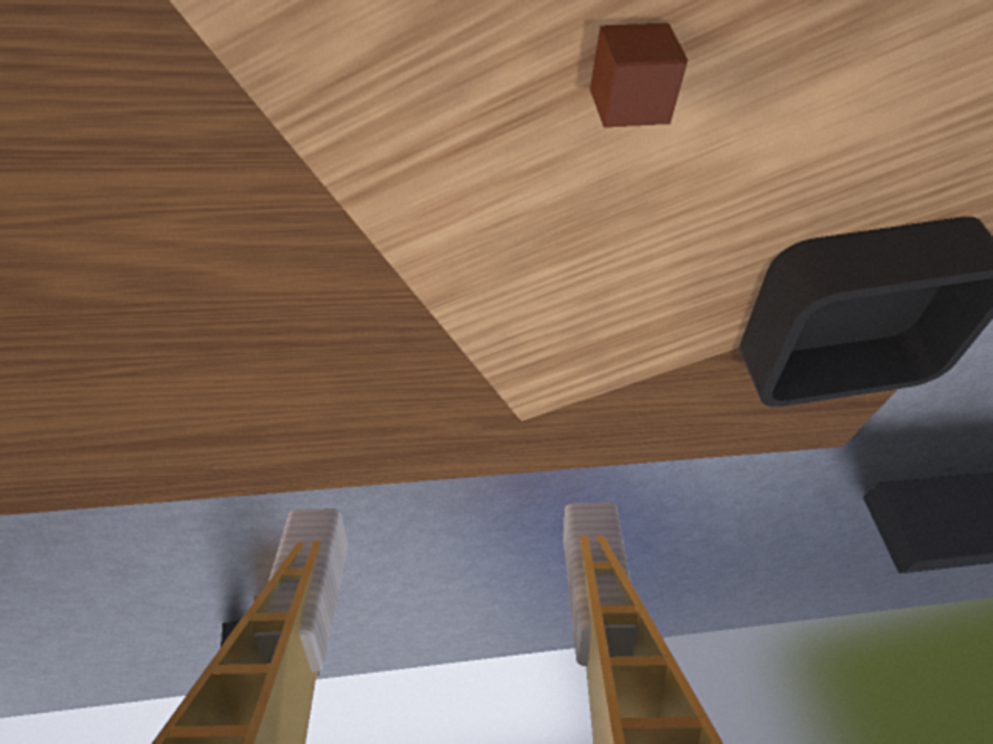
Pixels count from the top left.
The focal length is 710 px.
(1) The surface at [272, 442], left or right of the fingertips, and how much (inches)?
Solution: Looks like 5.7 inches to the left.
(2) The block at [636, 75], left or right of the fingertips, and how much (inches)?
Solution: Looks like 2.4 inches to the right.
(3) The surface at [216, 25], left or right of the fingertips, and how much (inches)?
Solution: Looks like 3.6 inches to the left.
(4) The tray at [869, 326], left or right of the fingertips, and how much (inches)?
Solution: Looks like 10.0 inches to the right.
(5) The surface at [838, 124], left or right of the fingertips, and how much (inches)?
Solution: Looks like 6.6 inches to the right.
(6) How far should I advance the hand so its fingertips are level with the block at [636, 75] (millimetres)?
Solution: 179 millimetres from the fingertips.
